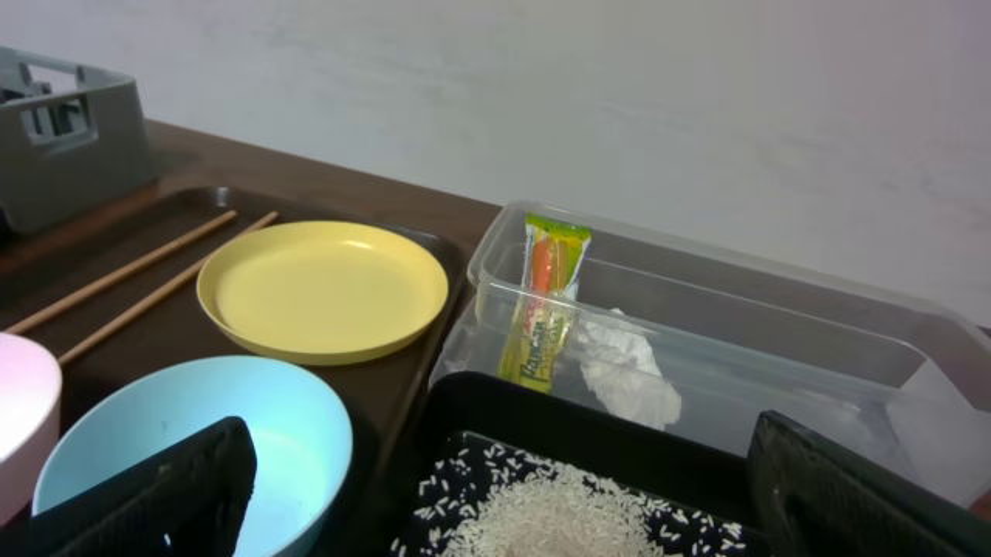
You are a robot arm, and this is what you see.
[request] Along the line the hand is pointing, how far ahead of the fingertips does the snack wrapper lie? No need to be exact. Don't use digits.
[reply] Twenty-six centimetres
[request] Is the snack wrapper on the gripper's right or left side?
[reply] Right
[request] fingers to the round yellow plate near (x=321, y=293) how far
No need to be exact. Don't use digits.
[reply] Thirty-three centimetres
